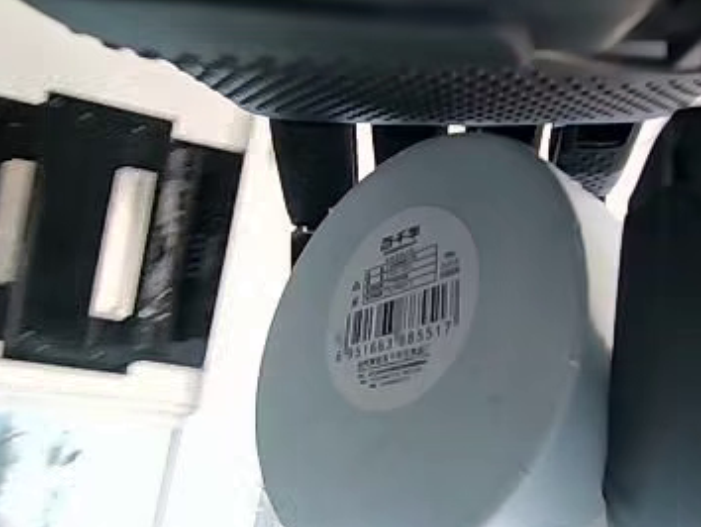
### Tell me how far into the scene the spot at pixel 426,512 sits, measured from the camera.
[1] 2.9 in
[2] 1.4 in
[1] 2.9 in

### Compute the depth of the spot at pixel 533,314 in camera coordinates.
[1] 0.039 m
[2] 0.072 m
[2] 0.072 m

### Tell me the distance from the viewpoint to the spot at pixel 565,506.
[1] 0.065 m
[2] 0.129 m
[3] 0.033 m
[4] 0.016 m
[1] 0.065 m

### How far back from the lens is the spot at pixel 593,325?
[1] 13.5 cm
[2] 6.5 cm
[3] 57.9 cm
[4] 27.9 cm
[2] 6.5 cm

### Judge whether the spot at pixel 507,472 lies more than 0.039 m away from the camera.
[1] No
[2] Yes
[2] Yes

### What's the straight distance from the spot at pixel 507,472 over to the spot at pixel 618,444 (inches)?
0.5 in

